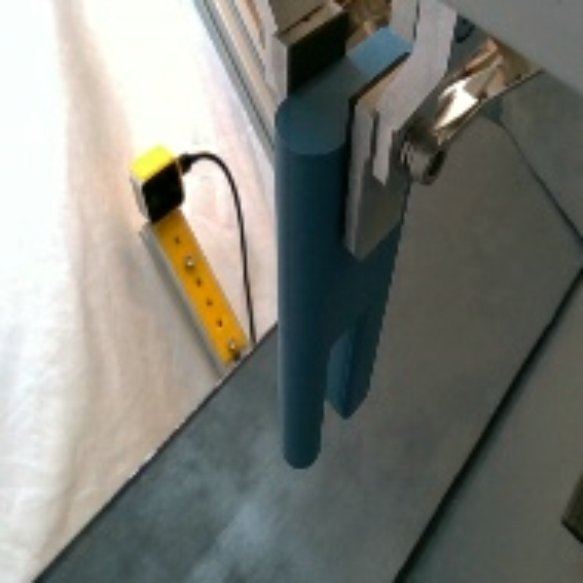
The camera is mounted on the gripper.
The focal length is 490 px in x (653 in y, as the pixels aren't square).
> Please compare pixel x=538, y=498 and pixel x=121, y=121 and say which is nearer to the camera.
Pixel x=538, y=498.
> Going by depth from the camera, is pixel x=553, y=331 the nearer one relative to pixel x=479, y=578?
No.
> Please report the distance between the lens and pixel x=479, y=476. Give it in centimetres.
About 39.7 centimetres.
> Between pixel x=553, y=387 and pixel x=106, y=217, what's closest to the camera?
Pixel x=553, y=387.
